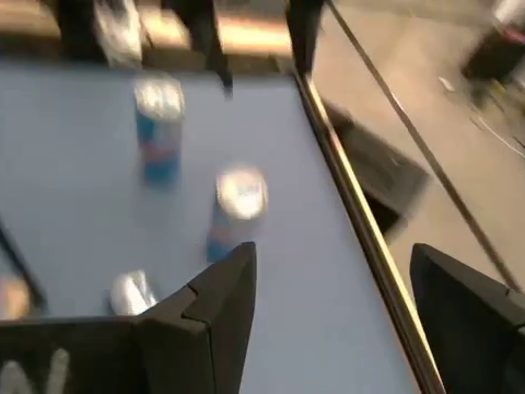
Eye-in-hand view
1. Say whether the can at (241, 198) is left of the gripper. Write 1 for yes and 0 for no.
1
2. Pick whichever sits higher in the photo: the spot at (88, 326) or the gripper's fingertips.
The gripper's fingertips are higher in the photo.
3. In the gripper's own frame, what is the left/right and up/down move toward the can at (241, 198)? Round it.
To center the can at (241, 198) on the tool axis, the gripper moves 8 centimetres to the left and 7 centimetres down.
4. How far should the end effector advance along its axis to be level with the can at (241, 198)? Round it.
Moving straight along its axis, the tool tip reaches the level of the can at (241, 198) after 23 centimetres.
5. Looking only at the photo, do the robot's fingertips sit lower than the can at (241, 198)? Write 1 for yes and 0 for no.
1.
